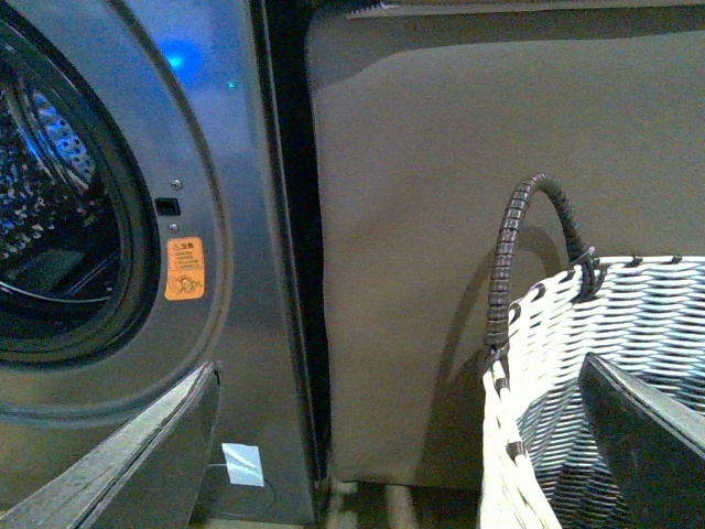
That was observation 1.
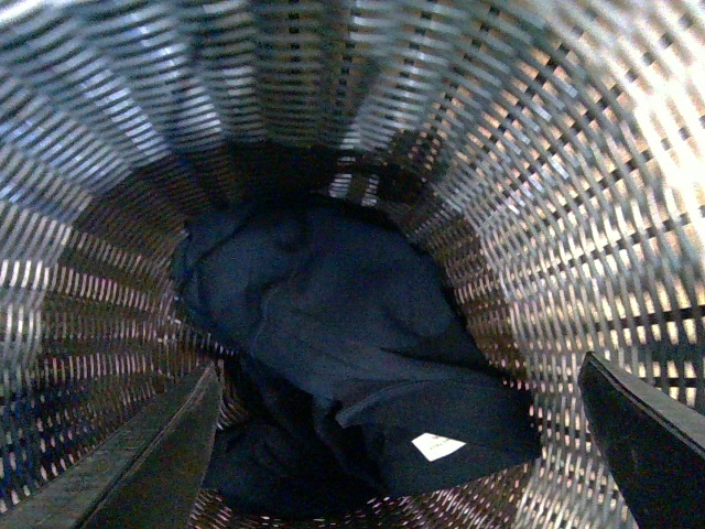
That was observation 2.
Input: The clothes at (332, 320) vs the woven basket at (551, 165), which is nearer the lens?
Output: The woven basket, I think.
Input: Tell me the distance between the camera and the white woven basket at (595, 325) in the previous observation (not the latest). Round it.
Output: Roughly 0.36 metres from the viewpoint.
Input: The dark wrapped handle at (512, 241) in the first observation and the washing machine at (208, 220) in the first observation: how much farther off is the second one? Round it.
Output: 0.12 metres behind.
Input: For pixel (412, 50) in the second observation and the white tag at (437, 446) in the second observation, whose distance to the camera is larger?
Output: The white tag at (437, 446) in the second observation.
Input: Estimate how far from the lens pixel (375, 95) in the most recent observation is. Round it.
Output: Looks like 0.26 metres.
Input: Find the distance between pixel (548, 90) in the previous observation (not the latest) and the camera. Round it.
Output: Roughly 0.29 metres from the viewpoint.
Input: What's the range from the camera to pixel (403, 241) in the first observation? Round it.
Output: Pixel (403, 241) in the first observation sits about 0.36 metres away.
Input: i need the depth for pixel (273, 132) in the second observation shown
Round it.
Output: 0.29 metres or so.
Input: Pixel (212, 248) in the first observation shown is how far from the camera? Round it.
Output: Approximately 0.37 metres.
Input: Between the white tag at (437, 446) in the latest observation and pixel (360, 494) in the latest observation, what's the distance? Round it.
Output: Roughly 0.11 metres in a straight line.
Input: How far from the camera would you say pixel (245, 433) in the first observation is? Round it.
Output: The depth is 0.48 metres.
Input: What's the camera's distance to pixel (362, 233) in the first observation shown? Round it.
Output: Approximately 0.37 metres.
